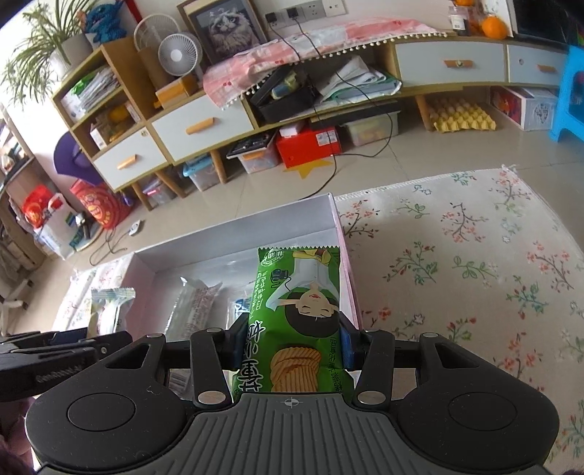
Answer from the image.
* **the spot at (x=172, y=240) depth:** 11 in
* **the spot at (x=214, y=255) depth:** 12 in
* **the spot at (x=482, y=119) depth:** 32 in
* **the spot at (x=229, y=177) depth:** 44 in
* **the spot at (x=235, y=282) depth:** 11 in
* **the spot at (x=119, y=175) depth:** 40 in
